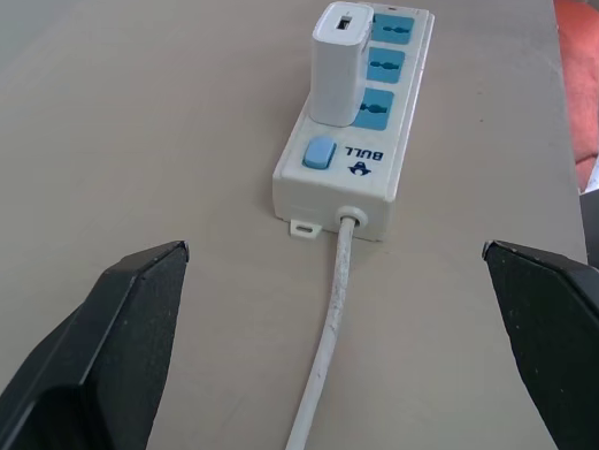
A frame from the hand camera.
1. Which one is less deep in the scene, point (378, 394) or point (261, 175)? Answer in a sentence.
The closer one is point (378, 394).
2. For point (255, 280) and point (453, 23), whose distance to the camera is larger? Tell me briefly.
Looks like point (453, 23).
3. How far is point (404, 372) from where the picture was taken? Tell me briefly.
Roughly 7.4 inches from the viewpoint.
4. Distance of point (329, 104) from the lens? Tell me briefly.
Close to 8.6 inches.
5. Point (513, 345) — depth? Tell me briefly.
Roughly 3.6 inches from the viewpoint.
